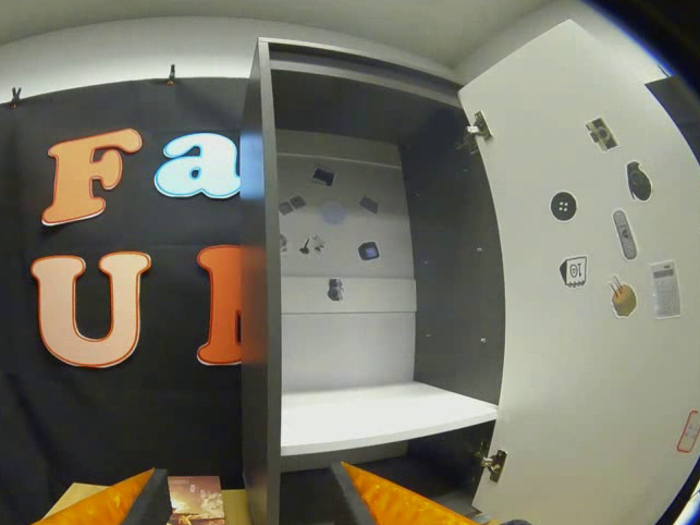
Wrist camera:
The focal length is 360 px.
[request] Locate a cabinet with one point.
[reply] (x=360, y=353)
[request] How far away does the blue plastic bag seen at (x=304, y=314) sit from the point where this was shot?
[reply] I can't find the blue plastic bag in this picture.
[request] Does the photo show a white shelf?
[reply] yes
